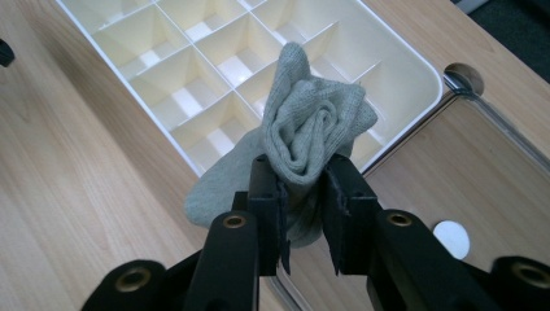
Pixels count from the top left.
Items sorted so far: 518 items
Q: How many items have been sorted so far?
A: 518 items
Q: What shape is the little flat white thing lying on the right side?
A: It is round, like a disc.
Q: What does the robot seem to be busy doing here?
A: Sorting socks into a divided tray
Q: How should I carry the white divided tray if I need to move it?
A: Keep it level, using both hands
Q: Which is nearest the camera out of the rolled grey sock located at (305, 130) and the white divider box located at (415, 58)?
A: From the camera's viewpoint, the closer of the rolled grey sock located at (305, 130) and the white divider box located at (415, 58) is the rolled grey sock.
